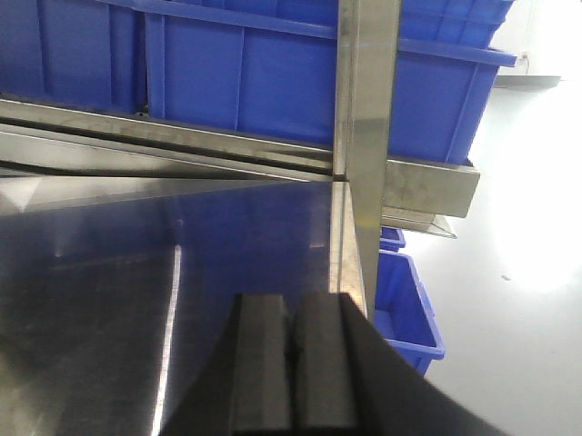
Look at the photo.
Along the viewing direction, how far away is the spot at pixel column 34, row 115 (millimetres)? around 629 mm
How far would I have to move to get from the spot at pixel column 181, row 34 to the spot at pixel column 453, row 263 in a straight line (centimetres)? around 170.5 cm
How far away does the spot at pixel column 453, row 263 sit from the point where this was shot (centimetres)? around 198.1 cm
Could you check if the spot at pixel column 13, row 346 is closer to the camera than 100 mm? no
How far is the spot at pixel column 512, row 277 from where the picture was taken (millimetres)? around 1951 mm
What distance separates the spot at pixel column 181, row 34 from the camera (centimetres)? around 59.0 cm
